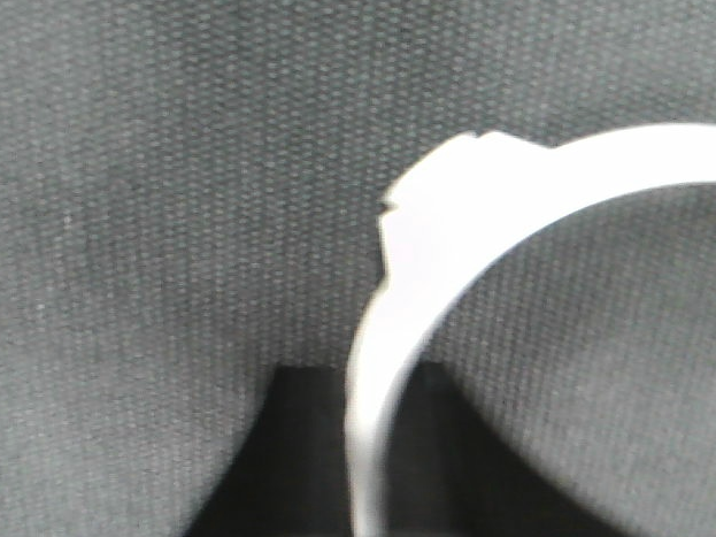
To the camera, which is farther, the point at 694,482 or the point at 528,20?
the point at 694,482

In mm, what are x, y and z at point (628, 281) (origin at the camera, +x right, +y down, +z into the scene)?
(55, 3, 117)

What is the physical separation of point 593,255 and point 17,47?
0.116 meters

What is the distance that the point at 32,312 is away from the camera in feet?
0.388

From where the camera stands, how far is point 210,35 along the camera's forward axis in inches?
4.00

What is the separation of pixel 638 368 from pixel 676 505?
0.038 meters

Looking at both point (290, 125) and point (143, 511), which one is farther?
point (143, 511)

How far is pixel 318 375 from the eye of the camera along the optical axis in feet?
0.339

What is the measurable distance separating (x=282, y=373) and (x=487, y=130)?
59mm

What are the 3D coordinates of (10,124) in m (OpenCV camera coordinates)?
(-0.065, -0.027, 0.107)

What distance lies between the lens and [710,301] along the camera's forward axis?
11.8cm

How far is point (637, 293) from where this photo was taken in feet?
0.385

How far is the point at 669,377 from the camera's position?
0.405 ft

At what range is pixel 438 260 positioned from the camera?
3.76 inches

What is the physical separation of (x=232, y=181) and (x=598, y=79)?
0.070 m

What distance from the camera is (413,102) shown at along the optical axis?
0.105 meters

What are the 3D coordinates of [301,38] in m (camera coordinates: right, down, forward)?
(-0.010, -0.041, 0.102)

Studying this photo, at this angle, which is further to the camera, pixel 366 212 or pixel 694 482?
pixel 694 482

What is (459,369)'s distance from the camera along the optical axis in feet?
0.404

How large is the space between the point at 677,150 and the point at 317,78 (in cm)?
6.2

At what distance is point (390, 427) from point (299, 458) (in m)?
0.020
